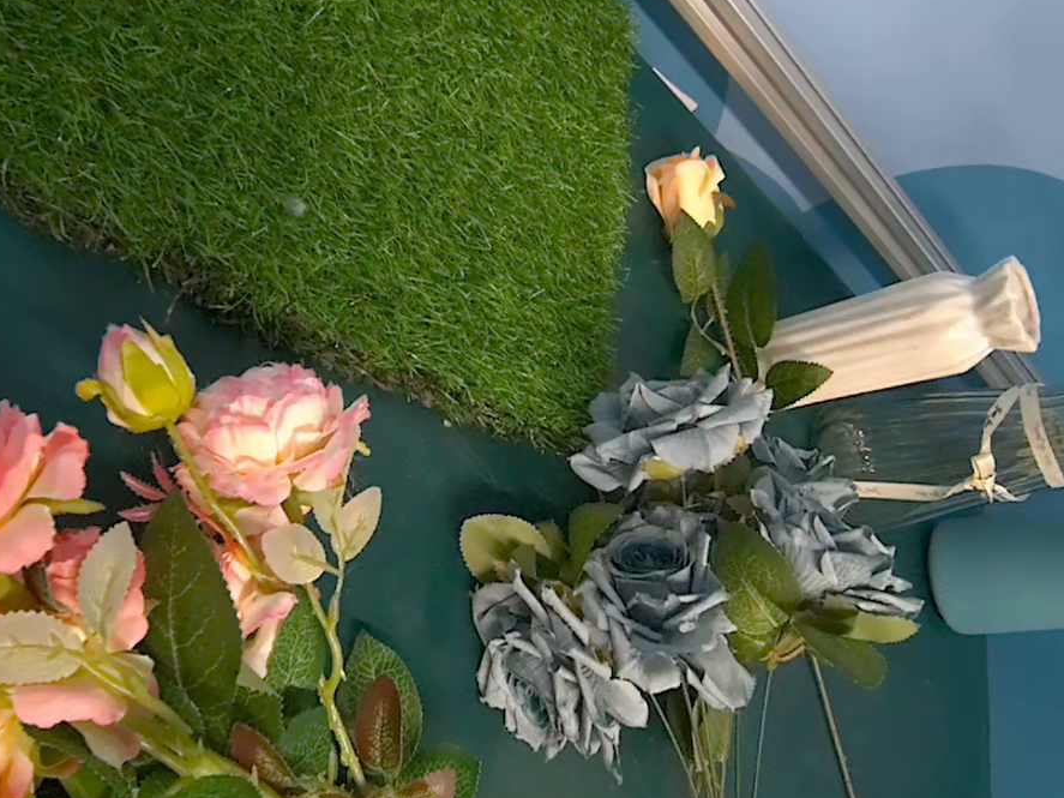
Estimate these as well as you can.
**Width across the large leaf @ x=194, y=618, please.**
2.4 centimetres

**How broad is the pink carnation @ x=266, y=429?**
5.2 centimetres

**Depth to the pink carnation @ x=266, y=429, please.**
25.5 centimetres

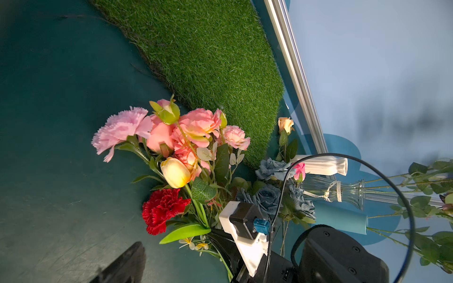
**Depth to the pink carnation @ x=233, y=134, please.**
27.8 centimetres

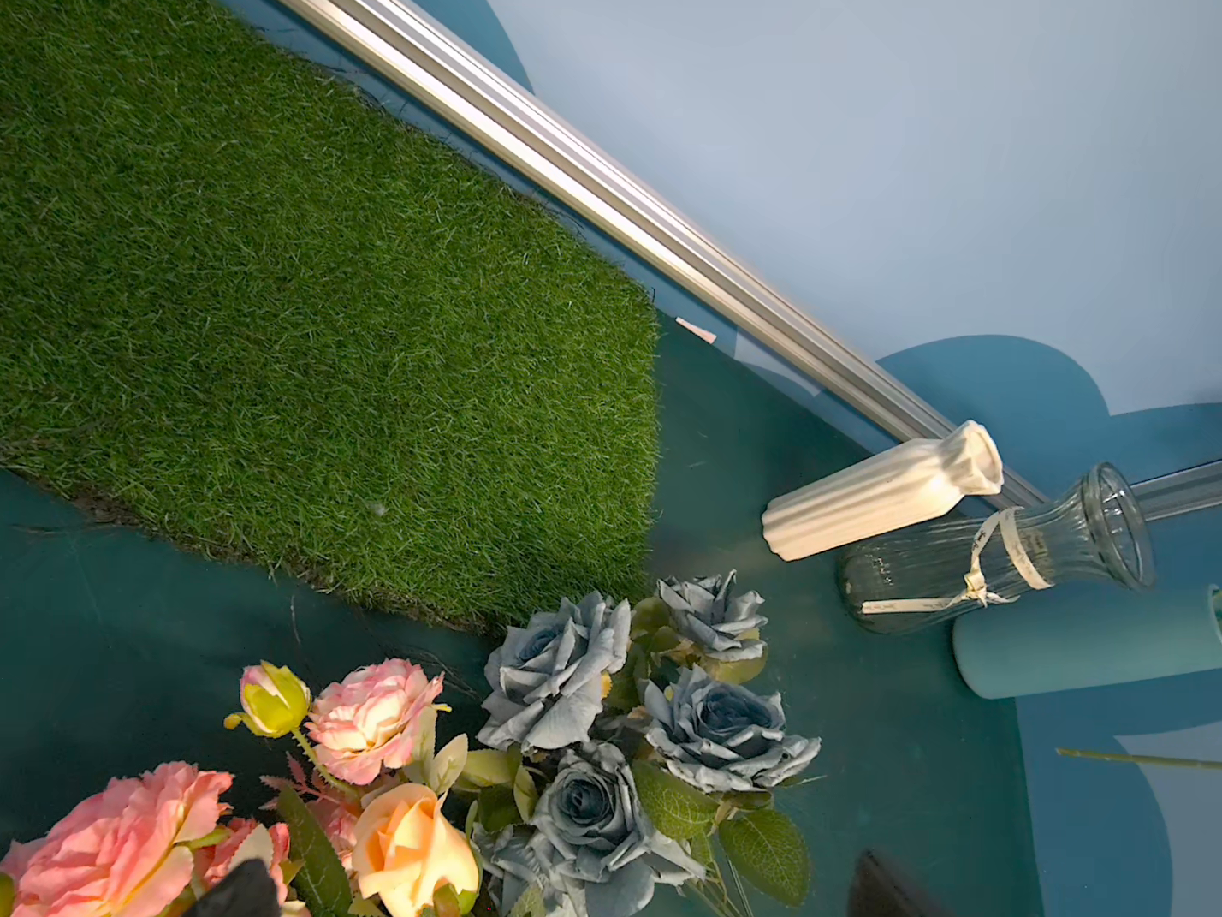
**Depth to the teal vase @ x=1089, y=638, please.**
55.9 centimetres

